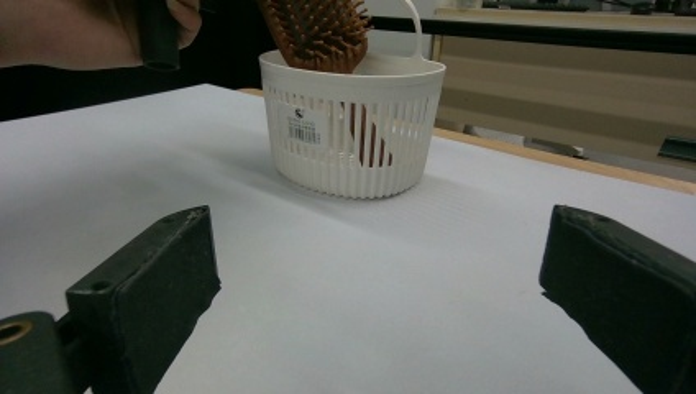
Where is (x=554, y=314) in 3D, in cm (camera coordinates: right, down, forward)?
(11.6, 6.5, 19.8)

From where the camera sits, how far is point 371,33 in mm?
1503

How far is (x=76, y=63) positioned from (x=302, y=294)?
21.3 centimetres

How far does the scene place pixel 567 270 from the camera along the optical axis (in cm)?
8.4

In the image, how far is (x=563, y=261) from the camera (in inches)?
3.33

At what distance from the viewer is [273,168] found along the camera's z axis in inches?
13.86

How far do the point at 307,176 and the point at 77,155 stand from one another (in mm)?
253

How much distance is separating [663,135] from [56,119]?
152.5cm

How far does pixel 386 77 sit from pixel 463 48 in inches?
49.49

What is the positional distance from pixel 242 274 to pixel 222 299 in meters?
0.022

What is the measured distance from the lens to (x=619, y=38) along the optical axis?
0.846 metres

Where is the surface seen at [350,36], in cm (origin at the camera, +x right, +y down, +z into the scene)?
(0.4, -13.9, 30.8)

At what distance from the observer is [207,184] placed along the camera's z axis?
31.8 cm

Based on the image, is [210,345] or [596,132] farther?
[596,132]

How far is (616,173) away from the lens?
399 mm

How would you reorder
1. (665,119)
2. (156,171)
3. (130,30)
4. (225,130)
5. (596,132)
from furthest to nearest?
1. (596,132)
2. (665,119)
3. (225,130)
4. (156,171)
5. (130,30)

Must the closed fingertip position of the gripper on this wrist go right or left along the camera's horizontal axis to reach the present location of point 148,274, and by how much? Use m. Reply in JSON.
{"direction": "left", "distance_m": 0.045}

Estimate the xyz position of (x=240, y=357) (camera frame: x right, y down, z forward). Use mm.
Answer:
(-50, 76, 168)

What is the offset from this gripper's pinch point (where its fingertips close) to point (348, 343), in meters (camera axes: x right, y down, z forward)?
(-0.008, 0.065, 0.065)

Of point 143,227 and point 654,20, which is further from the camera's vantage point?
point 654,20

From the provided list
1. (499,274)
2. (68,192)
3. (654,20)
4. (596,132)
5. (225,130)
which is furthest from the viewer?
(596,132)

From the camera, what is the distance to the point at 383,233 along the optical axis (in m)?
0.261

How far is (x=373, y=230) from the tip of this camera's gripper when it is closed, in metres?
0.153

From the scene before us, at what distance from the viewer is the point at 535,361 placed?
17.1 cm

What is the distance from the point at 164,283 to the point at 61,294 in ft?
0.600

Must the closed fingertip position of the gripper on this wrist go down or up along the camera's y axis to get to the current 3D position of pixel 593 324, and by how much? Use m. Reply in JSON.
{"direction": "down", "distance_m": 0.019}

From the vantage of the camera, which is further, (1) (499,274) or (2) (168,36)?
(2) (168,36)
